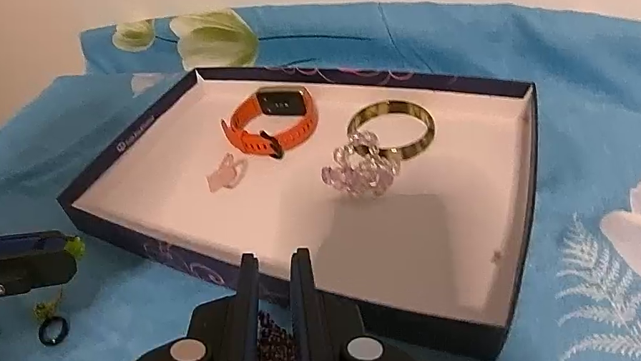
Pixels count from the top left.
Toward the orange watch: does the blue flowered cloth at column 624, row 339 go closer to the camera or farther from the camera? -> farther
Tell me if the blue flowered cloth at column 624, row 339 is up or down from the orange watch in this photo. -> down
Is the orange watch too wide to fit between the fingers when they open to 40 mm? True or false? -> True
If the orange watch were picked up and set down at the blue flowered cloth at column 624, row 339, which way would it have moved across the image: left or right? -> right
